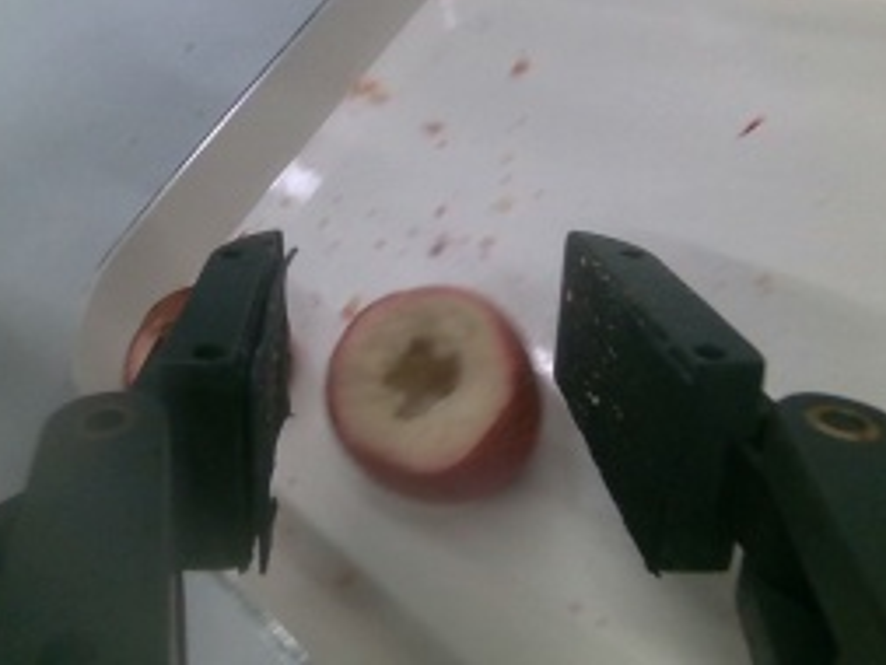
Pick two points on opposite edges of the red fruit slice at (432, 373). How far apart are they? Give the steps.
Actual size ≈ 2.9 cm
Edges: (432, 288), (432, 498)
Apparent size = 498 - 288 = 210 px
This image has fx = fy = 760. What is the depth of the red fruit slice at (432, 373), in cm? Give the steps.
Depth = focal length · actual size / apparent size = 760 · 2.9 / 210 = 10.5 cm
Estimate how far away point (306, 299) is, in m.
0.15
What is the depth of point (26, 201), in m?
0.23
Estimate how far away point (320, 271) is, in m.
0.15
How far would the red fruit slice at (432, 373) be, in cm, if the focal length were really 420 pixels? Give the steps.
Depth = focal length · actual size / apparent size = 420 · 2.9 / 210 = 5.8 cm
